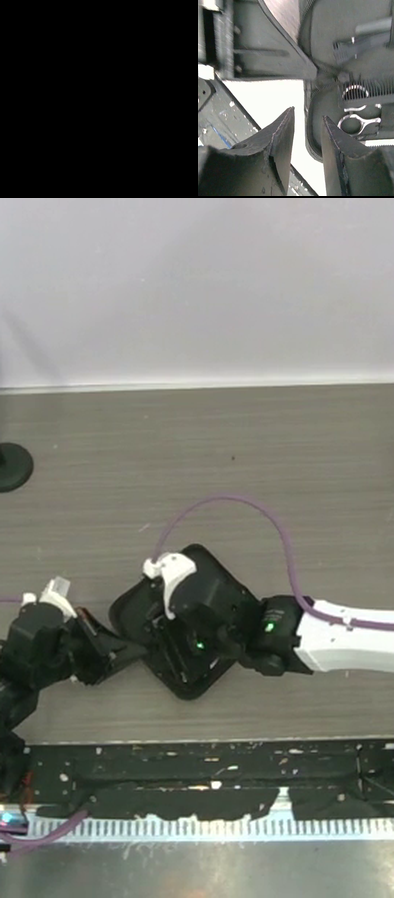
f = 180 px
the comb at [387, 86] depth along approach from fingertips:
0.050 m
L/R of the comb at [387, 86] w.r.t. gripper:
right
